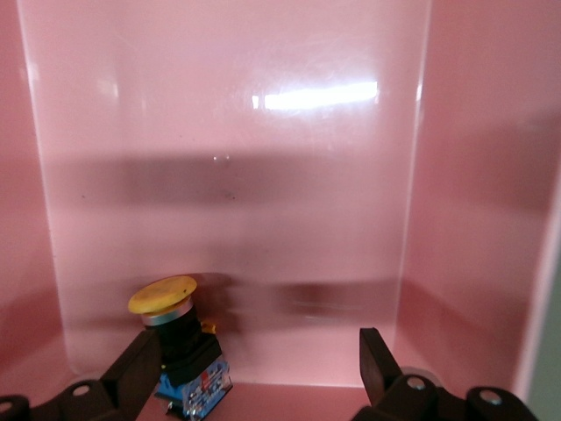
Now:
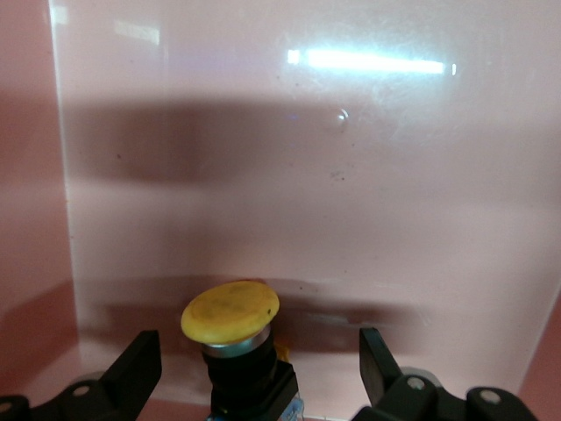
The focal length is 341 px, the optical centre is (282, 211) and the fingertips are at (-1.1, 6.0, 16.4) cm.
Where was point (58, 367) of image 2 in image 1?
[48, 352]
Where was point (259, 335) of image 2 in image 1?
[179, 308]
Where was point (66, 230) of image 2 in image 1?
[50, 251]
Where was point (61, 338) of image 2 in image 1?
[50, 331]
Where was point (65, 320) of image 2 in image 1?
[52, 318]
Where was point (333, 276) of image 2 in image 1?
[239, 267]
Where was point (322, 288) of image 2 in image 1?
[233, 277]
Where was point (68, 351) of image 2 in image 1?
[55, 341]
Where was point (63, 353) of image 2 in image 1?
[51, 343]
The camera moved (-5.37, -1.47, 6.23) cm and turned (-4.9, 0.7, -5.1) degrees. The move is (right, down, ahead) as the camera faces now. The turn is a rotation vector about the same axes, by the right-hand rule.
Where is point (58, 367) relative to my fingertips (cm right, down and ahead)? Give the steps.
Same point in image 1: (48, 352)
Lens distortion: small
Corrected for the turn = (48, 352) rotated by (4.9, -0.7, 5.1) degrees = (38, 299)
Disparity in y = 299 - 367 = -68 px
Pixels from centre = 299 - 211 = 88 px
Depth = (focal length * move down - pixels from centre * move ahead) / disparity = (341 * (-1.47) - 88 * 6.23) / (-68) = (-501.27 - 548.24) / (-68) = -1049.51 / (-68) = 15.4 cm
Right of the camera ~ -10.3 cm
Down from the camera ~ 7.2 cm
Offset = (right, down, depth) - fingertips = (-10.3, 7.2, 15.4) - (-1.1, 6.0, 16.4) = (-9.2, 1.2, -1.0) cm
Between the fingers? no
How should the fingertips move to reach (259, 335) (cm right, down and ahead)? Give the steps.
Same point in image 1: (179, 308)
Lens distortion: small
Corrected for the turn = (179, 308) rotated by (4.9, -0.7, 5.1) degrees = (170, 268)
Disparity in x = 170 - 259 = -89 px
Pixels from centre = 170 - 282 = -112 px
Depth = (focal length * move right - pixels from centre * move ahead) / disparity = (341 * (-5.37) - (-112) * 6.23) / (-89) = (-1831.17 - (-697.76)) / (-89) = -1133.41 / (-89) = 12.7 cm
Right of the camera = (x - centre x) * depth / focal length = (259 - 282) * 12.7 / 341 = -0.9 cm
Down from the camera = (y - centre y) * depth / focal length = (335 - 211) * 12.7 / 341 = 4.6 cm
Offset = (right, down, depth) - fingertips = (-0.9, 4.6, 12.7) - (-1.1, 6.0, 16.4) = (0.2, -1.4, -3.7) cm
Between the fingers? maybe
